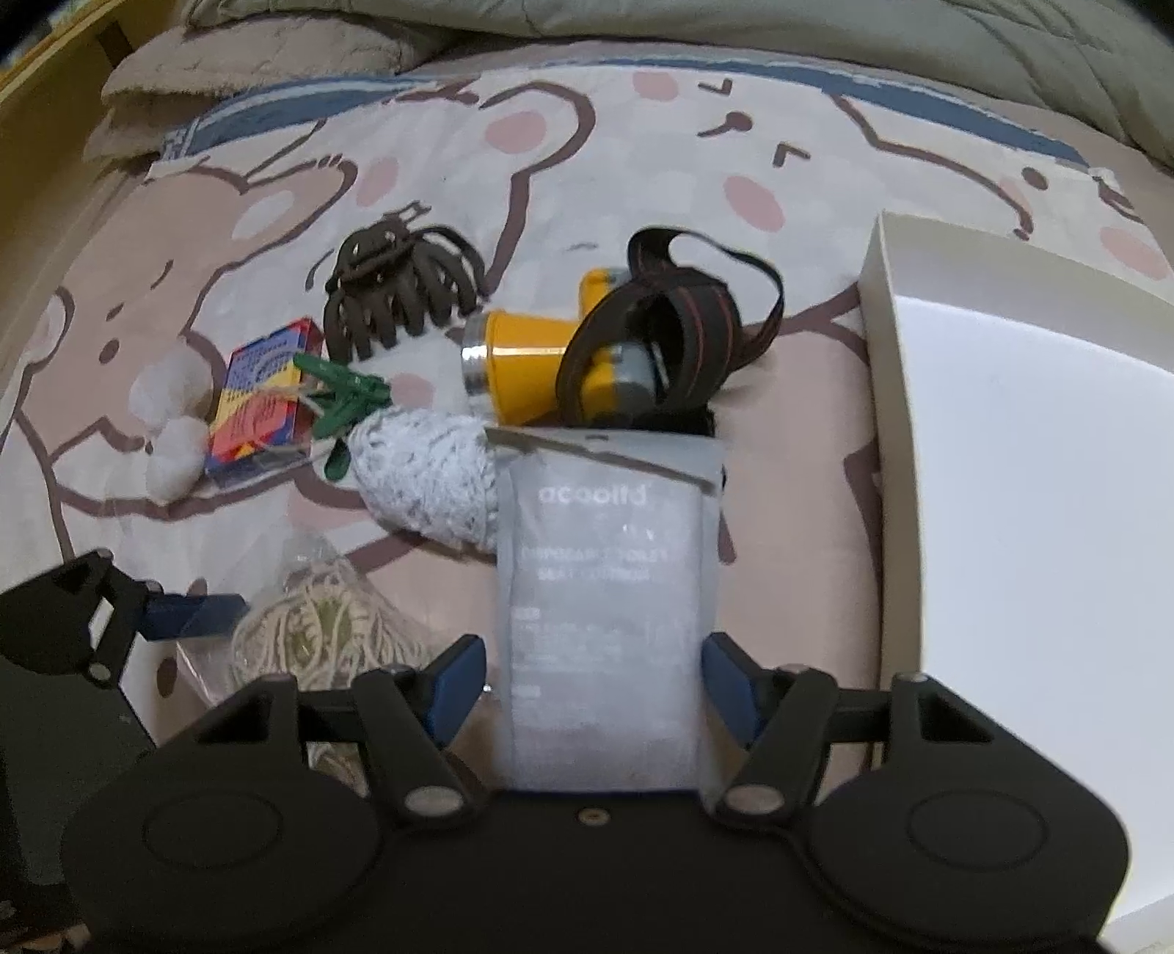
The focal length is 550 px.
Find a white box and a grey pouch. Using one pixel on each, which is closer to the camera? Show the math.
White box: at (1025, 369), depth ≈ 20.2 cm
Grey pouch: at (609, 518), depth ≈ 15.5 cm
Depths: 15.5 < 20.2
Closer to the camera: grey pouch
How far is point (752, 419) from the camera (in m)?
0.212
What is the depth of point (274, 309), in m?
0.282
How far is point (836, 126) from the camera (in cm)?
27.0
